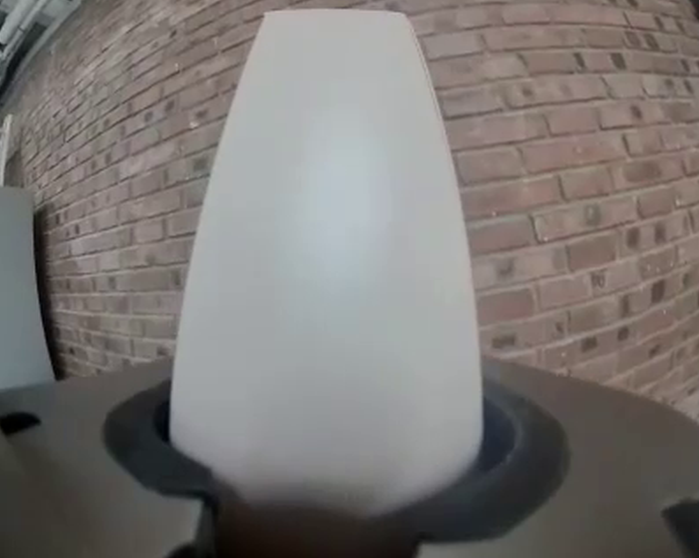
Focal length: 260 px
Q1. Check whether the distance from the camera to the point at (x=500, y=315) exceeds 18 centimetres.
A1. yes

Q2. Work out how far the point at (x=264, y=7) is from the camera's viewpoint. Roughly is fine. Don't use digits.
A2. thirty-eight centimetres

Q3. What's the camera depth reading for the point at (x=472, y=162)? Roughly is fine. Don't use digits.
A3. thirty-nine centimetres

Q4. I'd like to know which is nearer the camera: the point at (x=103, y=150) or the point at (x=418, y=293).
A4. the point at (x=418, y=293)

